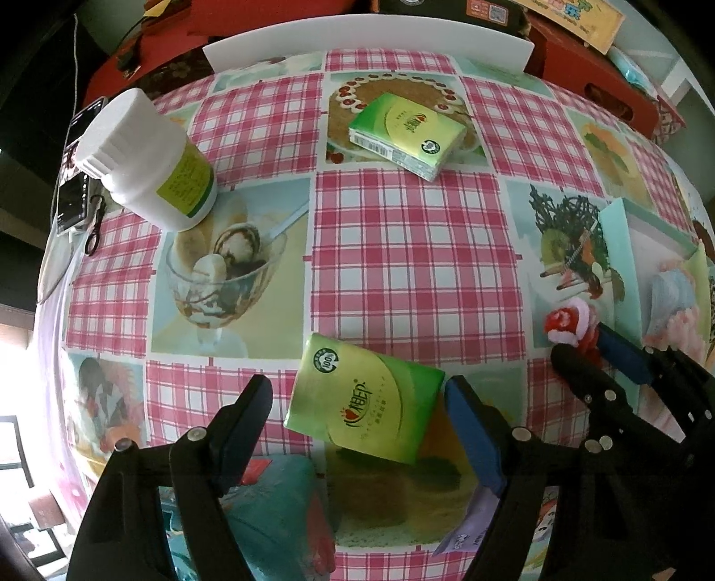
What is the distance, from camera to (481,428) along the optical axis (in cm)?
7.7

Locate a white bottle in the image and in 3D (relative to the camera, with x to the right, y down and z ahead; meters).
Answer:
[148,161], at (-0.103, -0.072, 0.092)

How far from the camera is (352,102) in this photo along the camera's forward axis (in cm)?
16.9

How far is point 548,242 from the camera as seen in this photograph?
0.145m

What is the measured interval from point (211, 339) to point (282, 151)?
0.134m

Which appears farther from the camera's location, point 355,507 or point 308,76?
point 308,76

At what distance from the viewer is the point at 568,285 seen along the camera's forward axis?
138mm

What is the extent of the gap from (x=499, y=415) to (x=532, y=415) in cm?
7.3

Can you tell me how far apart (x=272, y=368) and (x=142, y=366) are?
103 mm

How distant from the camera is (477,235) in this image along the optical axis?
0.485ft

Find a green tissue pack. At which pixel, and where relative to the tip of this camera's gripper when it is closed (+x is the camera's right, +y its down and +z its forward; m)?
[364, 402], offset (0.004, 0.005, -0.020)

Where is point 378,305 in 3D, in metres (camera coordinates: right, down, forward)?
(0.012, -0.001, 0.143)

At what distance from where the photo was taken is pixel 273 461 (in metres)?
0.120

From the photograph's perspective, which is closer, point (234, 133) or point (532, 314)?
point (532, 314)

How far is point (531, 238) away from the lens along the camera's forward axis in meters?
0.146

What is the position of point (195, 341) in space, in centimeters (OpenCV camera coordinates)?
(-9.8, 2.1, 14.6)

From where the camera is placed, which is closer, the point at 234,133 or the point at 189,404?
the point at 189,404

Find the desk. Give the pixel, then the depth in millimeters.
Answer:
(402, 268), 146 millimeters

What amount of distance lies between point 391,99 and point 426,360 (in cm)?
16.5

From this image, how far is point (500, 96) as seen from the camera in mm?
166
